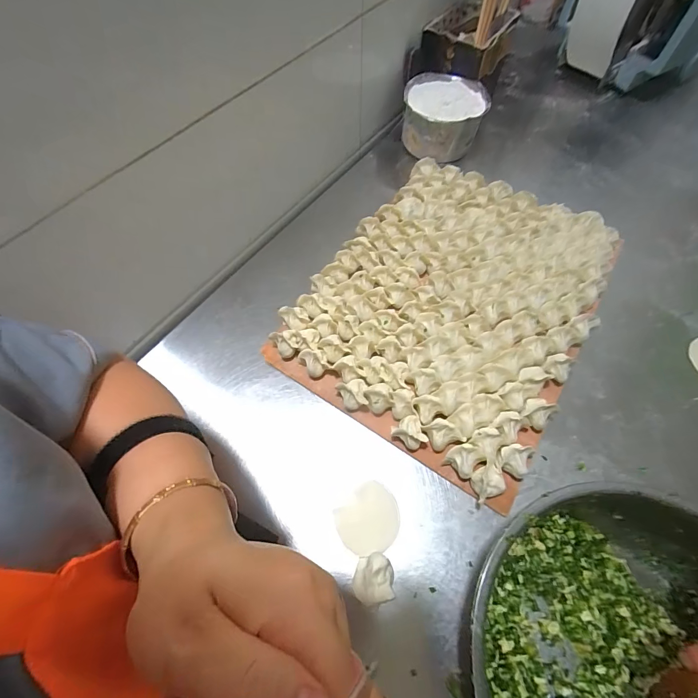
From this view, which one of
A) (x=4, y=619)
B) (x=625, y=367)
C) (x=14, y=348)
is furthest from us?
(x=625, y=367)

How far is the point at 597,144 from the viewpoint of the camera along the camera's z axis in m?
0.701

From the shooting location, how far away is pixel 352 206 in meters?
0.647

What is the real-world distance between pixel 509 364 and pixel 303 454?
277 mm

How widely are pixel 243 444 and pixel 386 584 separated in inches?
8.69

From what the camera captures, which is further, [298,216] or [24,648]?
[298,216]

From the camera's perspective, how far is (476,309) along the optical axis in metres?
0.481

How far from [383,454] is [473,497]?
0.109 metres

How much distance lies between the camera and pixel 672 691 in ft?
0.891

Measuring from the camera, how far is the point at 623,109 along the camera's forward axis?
747mm

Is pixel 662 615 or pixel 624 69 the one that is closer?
pixel 662 615

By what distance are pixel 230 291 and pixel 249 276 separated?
0.039 metres

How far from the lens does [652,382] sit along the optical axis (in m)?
0.462

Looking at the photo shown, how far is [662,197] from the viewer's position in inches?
24.26

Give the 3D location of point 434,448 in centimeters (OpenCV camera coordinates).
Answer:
(9.8, 11.5, 40.9)

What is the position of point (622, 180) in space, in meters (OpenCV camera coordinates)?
(0.501, -0.308, 0.652)

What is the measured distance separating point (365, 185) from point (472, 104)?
22.3 centimetres

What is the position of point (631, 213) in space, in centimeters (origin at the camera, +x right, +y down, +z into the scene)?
(48.0, -23.0, 60.4)

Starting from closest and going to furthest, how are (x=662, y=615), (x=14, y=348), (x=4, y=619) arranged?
(x=4, y=619) → (x=14, y=348) → (x=662, y=615)

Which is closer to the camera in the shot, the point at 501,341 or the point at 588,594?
the point at 588,594

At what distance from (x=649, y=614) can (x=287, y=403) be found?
0.426 m

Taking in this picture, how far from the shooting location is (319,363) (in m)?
0.444

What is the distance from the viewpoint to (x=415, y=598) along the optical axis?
35.7 cm
